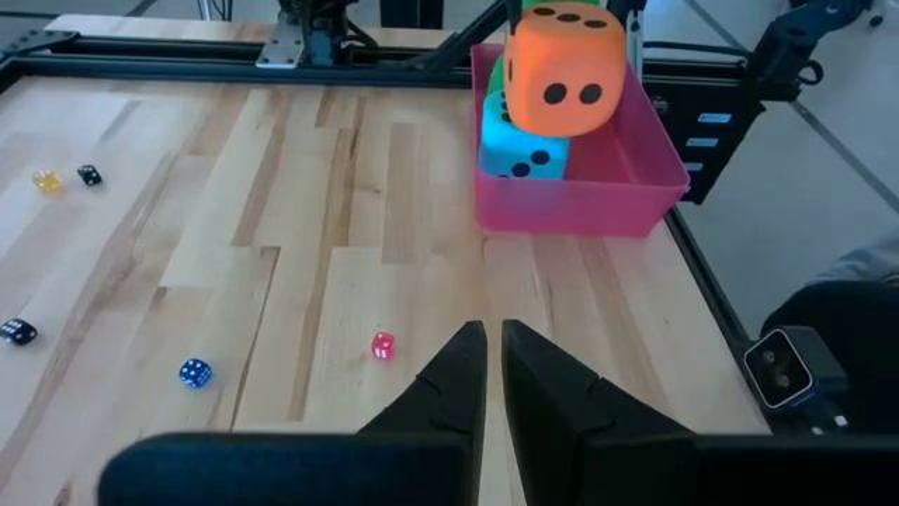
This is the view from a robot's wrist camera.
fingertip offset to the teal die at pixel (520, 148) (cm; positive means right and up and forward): 4.8, 0.8, 31.6
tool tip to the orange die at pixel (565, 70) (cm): 29.0
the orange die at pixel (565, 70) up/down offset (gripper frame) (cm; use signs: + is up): 7.1
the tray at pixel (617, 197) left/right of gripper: right
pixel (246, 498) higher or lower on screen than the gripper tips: lower
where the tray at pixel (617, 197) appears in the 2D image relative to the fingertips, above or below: above
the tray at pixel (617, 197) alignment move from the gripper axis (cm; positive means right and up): 12.9, -2.9
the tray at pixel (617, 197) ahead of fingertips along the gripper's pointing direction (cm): 28.7
